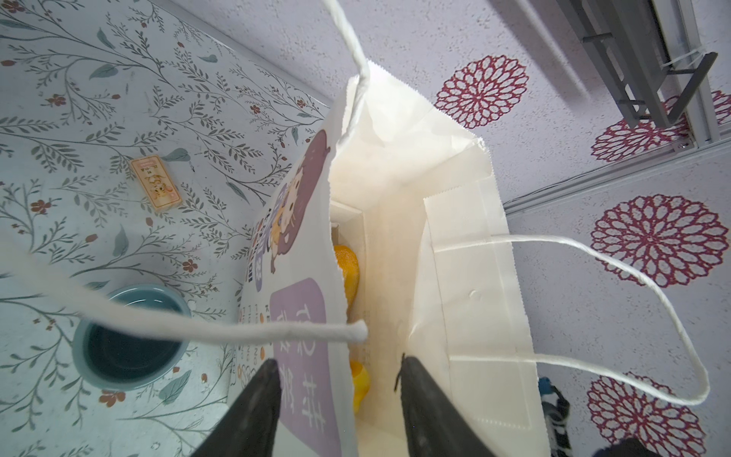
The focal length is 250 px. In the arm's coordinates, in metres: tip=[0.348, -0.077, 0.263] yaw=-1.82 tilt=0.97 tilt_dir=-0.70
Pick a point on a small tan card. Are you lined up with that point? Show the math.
Small tan card: at (148, 167)
Spot straight below the gripper: (221, 346)
Offset right in the picture ≈ -0.108 m
Offset up in the picture ≈ 0.180 m
Picture right, in the arm's axes = (cos(yaw), sin(yaw)) = (cos(-1.82), sin(-1.82)) = (-0.247, -0.969)
Picture up, in the arm's axes = (-sin(yaw), cos(yaw)) = (0.969, -0.247)
Move = offset right × picture right + offset up × picture up = -0.108 × (-0.247, -0.969) + 0.180 × (0.969, -0.247) = (0.201, 0.060) m
Target = tip + move = (0.348, -0.077) + (0.201, 0.060) = (0.549, -0.017) m
Length of the move = √(0.201² + 0.060²) = 0.210 m
Lined up (within 0.02 m)? 0.210 ≥ 0.02, so no
